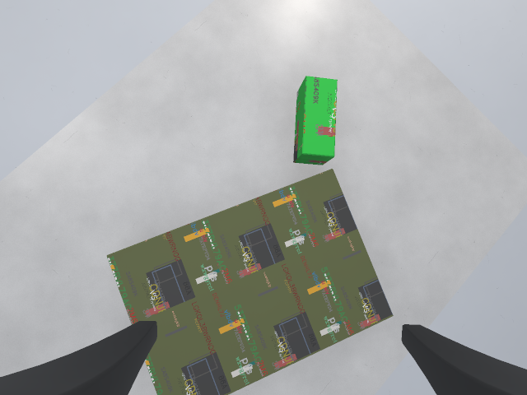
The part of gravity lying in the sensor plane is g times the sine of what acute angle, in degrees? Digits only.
10

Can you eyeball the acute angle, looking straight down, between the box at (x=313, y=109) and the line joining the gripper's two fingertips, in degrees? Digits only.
87

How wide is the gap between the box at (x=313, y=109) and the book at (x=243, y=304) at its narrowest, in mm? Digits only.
8

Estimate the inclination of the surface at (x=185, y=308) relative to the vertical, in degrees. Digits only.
90

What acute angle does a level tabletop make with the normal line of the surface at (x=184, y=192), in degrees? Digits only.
90

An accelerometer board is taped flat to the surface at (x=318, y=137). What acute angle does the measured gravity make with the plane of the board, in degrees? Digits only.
90

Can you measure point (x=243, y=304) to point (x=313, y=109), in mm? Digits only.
176

